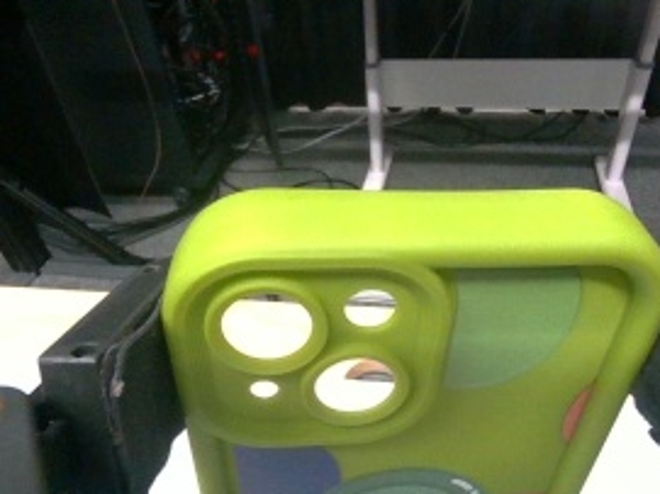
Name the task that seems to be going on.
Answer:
Gripping a phone case
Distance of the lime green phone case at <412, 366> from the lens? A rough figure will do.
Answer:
77 mm
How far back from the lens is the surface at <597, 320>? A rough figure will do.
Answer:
75 mm
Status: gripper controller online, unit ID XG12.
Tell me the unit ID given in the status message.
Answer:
XG12
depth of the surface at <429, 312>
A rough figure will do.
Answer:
73 mm
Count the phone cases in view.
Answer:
There is one phone case.
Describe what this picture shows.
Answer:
A lime green phone case with camera cutouts is held by a black gripper above a white surface, with dark equipment, cables and a white metal frame in the background.
